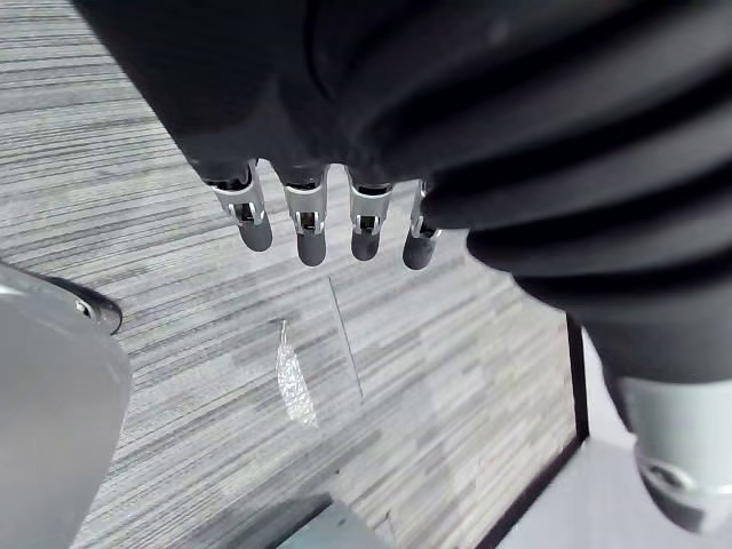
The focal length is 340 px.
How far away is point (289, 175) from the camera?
127mm

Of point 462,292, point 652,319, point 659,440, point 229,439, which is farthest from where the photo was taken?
point 462,292

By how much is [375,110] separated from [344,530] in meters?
0.770

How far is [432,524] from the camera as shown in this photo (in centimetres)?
102.3

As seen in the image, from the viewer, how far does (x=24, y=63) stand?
0.448m

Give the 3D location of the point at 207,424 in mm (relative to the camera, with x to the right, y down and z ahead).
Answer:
(-297, 246, 615)

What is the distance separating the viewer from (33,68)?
0.454 meters

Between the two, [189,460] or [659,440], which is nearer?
[659,440]

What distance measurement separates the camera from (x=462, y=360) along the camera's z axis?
103.7 centimetres

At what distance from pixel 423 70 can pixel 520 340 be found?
1.334 meters

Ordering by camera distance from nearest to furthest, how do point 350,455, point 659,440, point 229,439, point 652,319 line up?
point 652,319
point 659,440
point 229,439
point 350,455

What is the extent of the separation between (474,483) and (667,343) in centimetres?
127.4

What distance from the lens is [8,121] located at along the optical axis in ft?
1.463

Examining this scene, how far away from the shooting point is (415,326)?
895mm

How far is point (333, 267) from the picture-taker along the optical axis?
73.3 cm

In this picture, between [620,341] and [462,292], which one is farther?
[462,292]

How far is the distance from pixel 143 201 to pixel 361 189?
1.742 ft

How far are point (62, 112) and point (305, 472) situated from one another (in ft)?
2.448

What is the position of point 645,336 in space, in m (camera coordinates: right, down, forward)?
(0.052, 0.010, 0.067)

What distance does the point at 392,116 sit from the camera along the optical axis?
66mm

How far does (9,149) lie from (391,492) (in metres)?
0.997

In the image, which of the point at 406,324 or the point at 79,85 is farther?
the point at 406,324

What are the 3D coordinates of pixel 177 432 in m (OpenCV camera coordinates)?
(-0.335, 0.249, 0.589)
